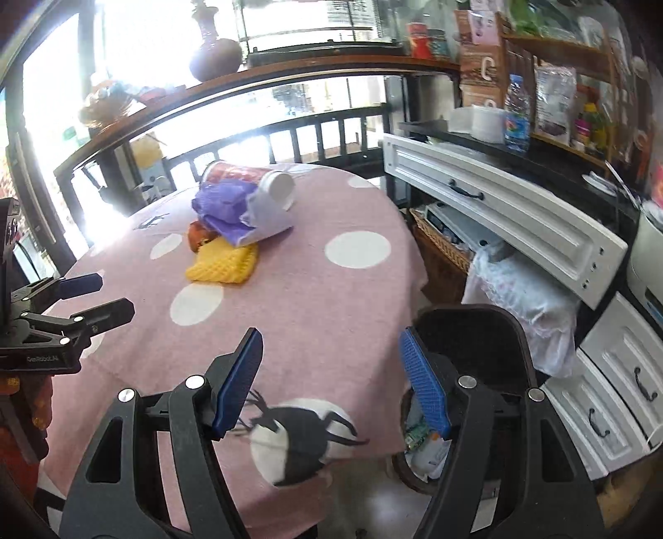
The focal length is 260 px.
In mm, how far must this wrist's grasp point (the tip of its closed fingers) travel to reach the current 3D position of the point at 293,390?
62

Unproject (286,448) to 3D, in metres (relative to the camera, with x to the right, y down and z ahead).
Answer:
(-0.028, 0.108, 0.124)

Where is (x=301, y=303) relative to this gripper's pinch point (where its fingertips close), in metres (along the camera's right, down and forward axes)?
(-0.029, -0.006, 0.093)

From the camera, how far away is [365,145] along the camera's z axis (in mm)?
1427

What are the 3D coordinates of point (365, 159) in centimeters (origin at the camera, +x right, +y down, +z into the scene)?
(19.7, -66.7, 144.5)

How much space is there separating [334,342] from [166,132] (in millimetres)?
1405

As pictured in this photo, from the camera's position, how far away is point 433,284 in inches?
39.46

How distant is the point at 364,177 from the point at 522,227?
1206 millimetres

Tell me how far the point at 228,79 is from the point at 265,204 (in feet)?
1.851

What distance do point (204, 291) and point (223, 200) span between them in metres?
0.104

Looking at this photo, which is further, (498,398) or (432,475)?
(432,475)

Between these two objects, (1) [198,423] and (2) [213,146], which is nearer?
(1) [198,423]

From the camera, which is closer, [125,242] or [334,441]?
[334,441]

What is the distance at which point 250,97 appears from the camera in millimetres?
1057

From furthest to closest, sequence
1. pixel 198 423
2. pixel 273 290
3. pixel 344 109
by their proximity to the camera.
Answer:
pixel 344 109 → pixel 273 290 → pixel 198 423

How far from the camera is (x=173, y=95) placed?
48.2 cm

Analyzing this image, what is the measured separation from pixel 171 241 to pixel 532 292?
0.755 metres

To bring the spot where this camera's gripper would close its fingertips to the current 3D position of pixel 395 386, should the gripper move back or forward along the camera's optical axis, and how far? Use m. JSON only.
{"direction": "forward", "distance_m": 0.043}

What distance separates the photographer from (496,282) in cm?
55.9

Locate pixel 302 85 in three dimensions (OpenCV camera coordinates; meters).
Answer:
(-0.165, -0.991, 1.117)

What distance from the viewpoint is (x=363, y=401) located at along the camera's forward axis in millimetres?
148

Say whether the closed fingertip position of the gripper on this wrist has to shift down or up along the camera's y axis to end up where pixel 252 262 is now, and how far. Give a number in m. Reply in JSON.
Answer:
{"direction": "up", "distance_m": 0.043}

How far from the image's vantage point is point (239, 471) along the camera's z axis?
113mm

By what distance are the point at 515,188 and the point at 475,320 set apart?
0.907 ft

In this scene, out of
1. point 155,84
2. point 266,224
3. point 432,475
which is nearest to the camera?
point 266,224

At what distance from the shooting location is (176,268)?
11.82 inches

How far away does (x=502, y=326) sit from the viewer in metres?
0.364
